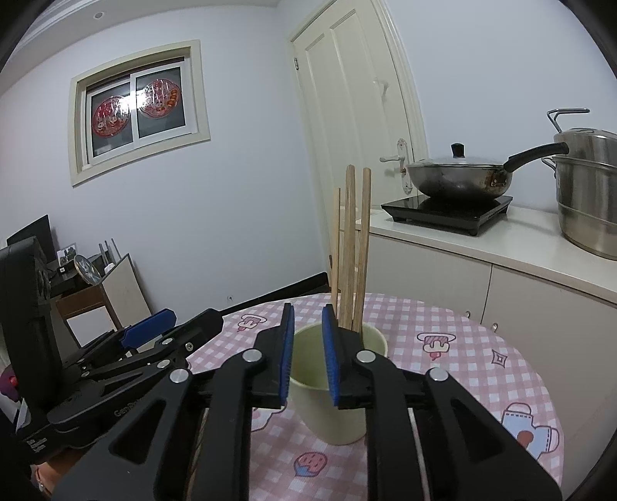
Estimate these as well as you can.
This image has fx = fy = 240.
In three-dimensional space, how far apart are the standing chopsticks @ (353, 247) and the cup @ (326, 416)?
approx 13.0 cm
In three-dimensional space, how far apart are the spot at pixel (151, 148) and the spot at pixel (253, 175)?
approx 72.1 cm
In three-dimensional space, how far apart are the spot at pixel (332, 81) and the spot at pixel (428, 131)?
approx 70.0 cm
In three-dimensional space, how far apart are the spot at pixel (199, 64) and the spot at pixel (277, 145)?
approx 85.1 cm
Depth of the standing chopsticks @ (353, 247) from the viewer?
I'd say 18.9 cm.
